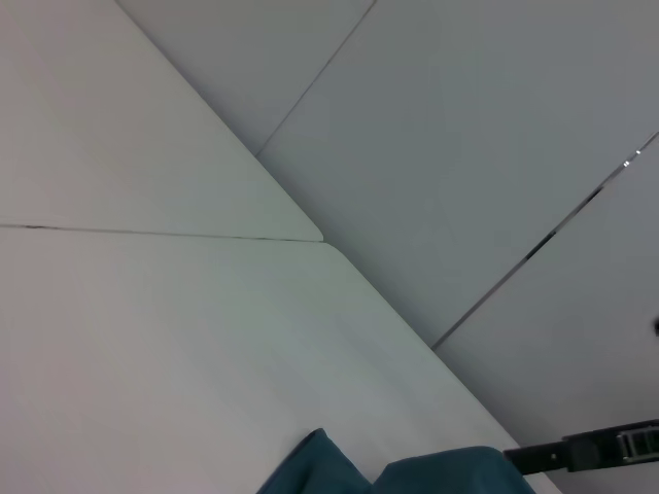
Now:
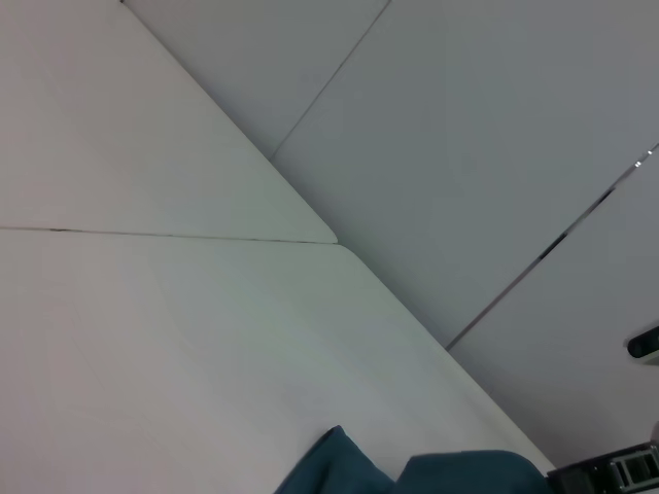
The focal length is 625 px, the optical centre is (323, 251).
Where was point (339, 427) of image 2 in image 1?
[321, 430]
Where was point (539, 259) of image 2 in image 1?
[526, 259]
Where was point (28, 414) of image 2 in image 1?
out of view
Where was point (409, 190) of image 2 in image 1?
[397, 188]
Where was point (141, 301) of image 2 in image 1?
[119, 299]
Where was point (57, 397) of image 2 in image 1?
[27, 400]
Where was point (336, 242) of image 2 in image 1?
[322, 240]
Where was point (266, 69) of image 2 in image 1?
[253, 64]
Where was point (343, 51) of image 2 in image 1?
[331, 47]
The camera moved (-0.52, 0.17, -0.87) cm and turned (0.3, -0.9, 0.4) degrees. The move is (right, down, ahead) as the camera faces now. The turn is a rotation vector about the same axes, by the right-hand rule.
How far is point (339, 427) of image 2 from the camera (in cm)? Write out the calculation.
Match in image 1: (321, 430)
Lens distortion: small
With the camera's turn undone = (321, 430) rotated by (-0.3, 0.9, -0.4) degrees = (332, 434)
Parallax in x = 332 - 339 = -7 px, too small to triangulate
Depth by eye ~ 47.2 cm
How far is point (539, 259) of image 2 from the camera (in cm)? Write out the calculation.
Match in image 1: (526, 259)
Lens distortion: small
With the camera's turn undone = (526, 259) rotated by (-0.3, 0.9, -0.4) degrees = (537, 261)
Parallax in x = 537 - 539 = -2 px, too small to triangulate
Depth by eye ~ 78.6 cm
